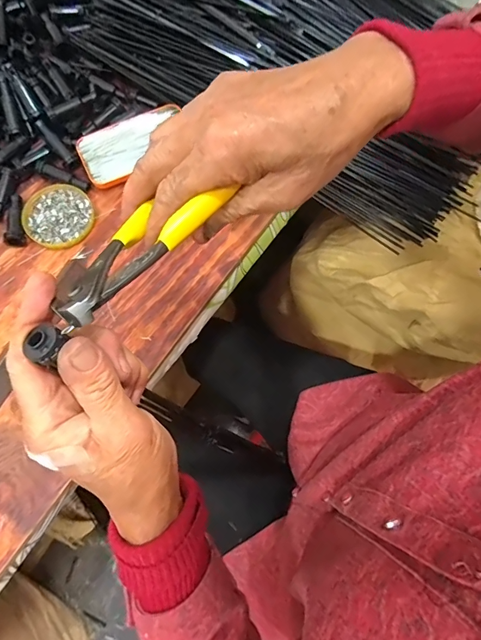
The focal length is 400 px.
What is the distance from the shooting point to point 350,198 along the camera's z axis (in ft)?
1.712

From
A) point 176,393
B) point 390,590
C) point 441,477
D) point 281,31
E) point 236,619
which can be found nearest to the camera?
point 390,590

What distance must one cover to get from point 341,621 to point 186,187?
0.812 feet

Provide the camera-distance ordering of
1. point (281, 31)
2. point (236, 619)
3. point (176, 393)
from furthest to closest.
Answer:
point (176, 393) > point (281, 31) > point (236, 619)

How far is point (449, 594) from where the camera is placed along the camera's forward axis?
0.182 m

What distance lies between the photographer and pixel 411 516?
23.9cm

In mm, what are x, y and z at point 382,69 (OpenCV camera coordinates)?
(70, -124, 199)

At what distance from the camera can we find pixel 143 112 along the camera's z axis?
0.538 metres

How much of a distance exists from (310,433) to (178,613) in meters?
0.331

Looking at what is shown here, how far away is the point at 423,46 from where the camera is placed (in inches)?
7.84

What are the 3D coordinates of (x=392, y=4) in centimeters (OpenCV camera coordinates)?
(20.7, -43.2, 54.8)

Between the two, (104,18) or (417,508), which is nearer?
(417,508)

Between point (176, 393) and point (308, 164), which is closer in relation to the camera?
point (308, 164)

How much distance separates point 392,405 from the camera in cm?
48.0

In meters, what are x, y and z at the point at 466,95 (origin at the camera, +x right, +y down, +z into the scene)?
(0.121, -0.120, 0.215)

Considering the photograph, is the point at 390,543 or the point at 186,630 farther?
the point at 186,630

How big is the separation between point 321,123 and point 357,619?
256 millimetres

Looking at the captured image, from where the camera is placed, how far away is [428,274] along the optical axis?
50.3 cm

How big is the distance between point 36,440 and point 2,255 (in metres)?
0.373

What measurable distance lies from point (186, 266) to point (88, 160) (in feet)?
0.621

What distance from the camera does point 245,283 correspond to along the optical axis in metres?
1.132

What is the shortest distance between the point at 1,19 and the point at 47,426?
617 mm

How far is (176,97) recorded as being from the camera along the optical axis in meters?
0.543
